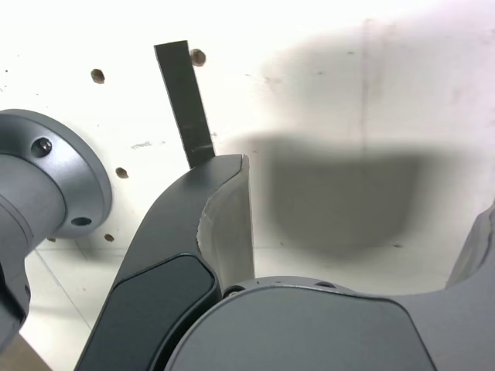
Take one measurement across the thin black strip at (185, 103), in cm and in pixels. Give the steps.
True size ~ 1.9 cm
Edges: (171, 107), (201, 99)
Apparent size = sqrt((201 - 171)**2 + (107 - 99)**2) = 31 px
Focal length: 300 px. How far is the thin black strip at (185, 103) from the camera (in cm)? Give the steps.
Distance from the camera = focal length * true size / apparent size = 300 * 1.9 / 31 = 18.4 cm
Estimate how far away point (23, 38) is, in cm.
17.4
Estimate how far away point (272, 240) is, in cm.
22.8
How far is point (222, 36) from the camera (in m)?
0.158
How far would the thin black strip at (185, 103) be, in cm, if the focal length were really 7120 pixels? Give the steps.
Distance from the camera = focal length * true size / apparent size = 7120 * 1.9 / 31 = 436.4 cm
